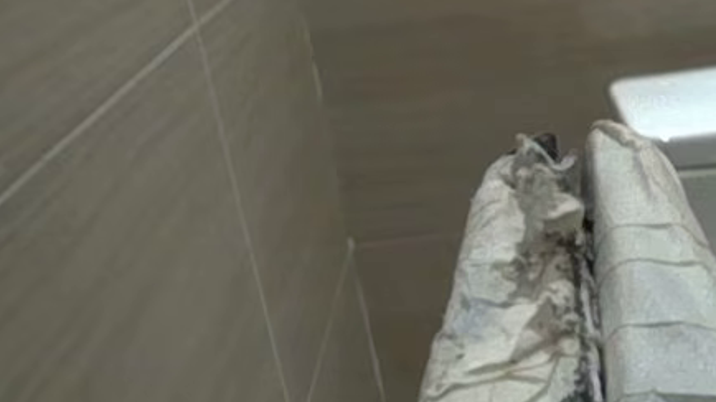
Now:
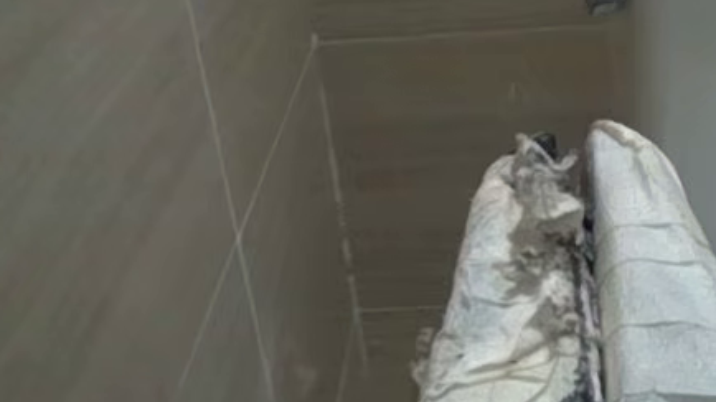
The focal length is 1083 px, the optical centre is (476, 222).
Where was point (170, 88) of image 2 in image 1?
[239, 317]
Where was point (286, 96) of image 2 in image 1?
[332, 302]
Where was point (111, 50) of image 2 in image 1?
[193, 295]
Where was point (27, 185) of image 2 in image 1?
out of view
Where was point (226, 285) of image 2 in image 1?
out of view
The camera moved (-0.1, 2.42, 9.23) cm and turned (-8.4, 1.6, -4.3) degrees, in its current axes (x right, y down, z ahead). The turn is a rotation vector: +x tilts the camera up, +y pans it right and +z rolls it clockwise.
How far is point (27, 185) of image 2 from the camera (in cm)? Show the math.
Same point in image 1: out of view, so can't triangulate
Estimated depth ≈ 44.3 cm
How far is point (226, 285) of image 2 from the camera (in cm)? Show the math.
Same point in image 1: out of view, so can't triangulate
Estimated depth ≈ 72.2 cm
